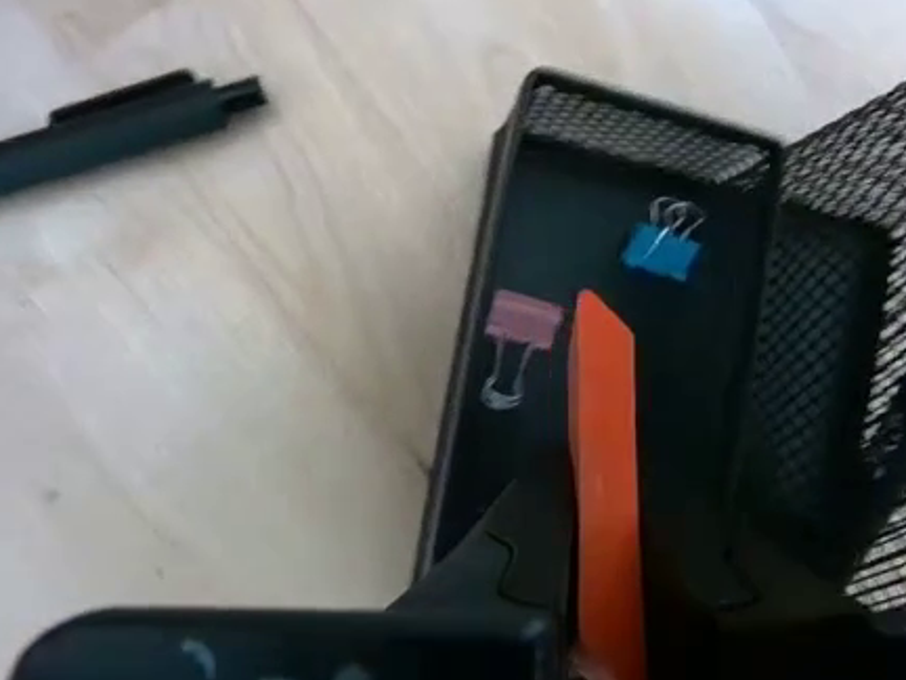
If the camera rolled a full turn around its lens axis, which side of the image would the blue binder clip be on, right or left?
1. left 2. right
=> 2. right
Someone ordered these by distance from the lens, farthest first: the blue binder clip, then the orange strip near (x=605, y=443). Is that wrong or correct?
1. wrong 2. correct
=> 2. correct
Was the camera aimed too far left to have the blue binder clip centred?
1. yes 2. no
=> 1. yes
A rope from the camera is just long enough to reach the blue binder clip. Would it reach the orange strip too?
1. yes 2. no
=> 1. yes
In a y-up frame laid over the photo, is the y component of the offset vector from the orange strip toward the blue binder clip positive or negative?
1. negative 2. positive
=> 2. positive
